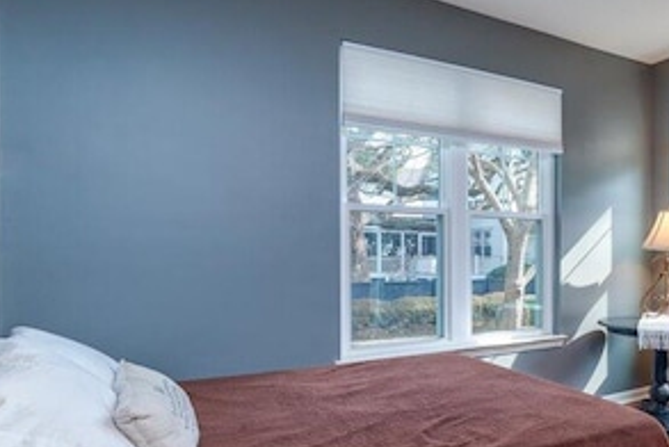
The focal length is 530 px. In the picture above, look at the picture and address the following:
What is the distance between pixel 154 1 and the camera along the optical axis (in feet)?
9.31

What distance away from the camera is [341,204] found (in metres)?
3.04

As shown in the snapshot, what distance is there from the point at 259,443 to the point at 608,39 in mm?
3518

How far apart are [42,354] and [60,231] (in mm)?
1016

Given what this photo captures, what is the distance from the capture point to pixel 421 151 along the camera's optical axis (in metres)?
3.28

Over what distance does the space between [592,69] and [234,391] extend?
3284 mm

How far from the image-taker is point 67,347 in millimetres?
2044

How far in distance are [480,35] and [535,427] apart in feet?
8.65

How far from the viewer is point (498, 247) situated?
3441mm

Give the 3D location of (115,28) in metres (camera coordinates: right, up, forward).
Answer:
(-0.90, 0.86, 2.78)

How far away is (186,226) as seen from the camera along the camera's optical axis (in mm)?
2804

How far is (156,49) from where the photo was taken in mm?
2822

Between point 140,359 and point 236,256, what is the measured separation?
0.62 metres

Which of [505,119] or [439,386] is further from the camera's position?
[505,119]

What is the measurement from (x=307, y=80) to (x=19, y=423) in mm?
2186

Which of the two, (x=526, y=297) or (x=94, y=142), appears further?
(x=526, y=297)

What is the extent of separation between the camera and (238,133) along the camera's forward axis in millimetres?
2905

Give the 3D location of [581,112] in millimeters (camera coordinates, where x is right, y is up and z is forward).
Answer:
(1846, 831, 3624)

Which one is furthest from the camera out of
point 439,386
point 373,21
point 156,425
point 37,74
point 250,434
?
point 373,21

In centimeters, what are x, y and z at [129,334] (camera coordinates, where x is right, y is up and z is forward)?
(-86, -52, 270)

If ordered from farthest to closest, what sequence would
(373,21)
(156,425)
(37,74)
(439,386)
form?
(373,21), (37,74), (439,386), (156,425)

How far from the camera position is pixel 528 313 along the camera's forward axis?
11.5 ft
